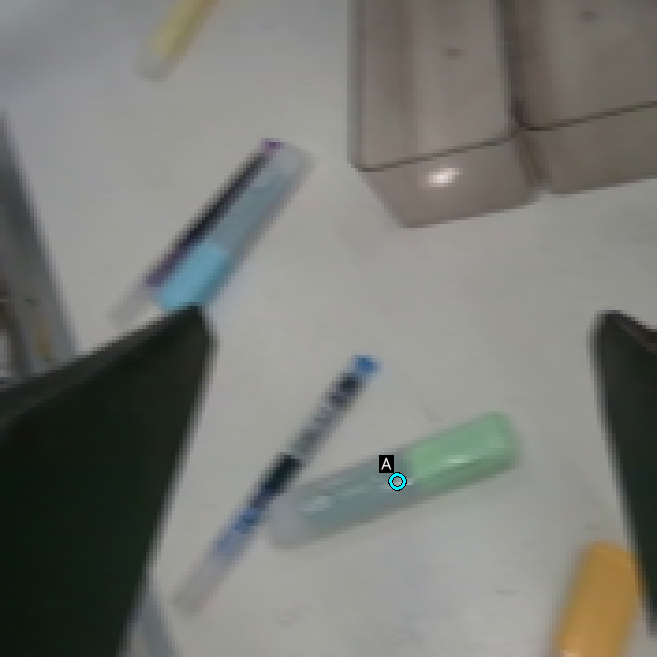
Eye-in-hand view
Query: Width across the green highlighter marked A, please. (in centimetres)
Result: 2.4 cm
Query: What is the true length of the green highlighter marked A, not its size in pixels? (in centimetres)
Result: 12.2 cm
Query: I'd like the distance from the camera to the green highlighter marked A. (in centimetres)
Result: 30.2 cm
